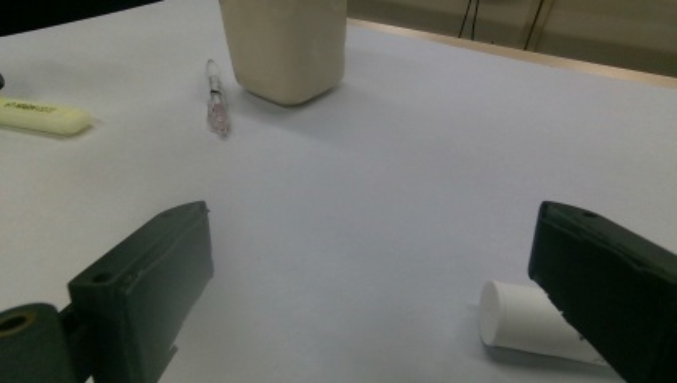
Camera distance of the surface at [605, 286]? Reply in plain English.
Measured from the camera, the surface at [605, 286] is 7.1 centimetres away.
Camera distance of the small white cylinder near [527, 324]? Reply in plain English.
Measured from the camera, the small white cylinder near [527, 324] is 12.6 centimetres away.
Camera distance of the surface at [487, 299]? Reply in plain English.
Measured from the camera, the surface at [487, 299] is 14.0 centimetres away.
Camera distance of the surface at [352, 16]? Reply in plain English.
Measured from the camera, the surface at [352, 16] is 156.9 centimetres away.
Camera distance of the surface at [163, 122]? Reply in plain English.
Measured from the camera, the surface at [163, 122] is 27.5 centimetres away.
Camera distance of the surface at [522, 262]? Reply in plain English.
Measured from the camera, the surface at [522, 262] is 17.0 centimetres away.
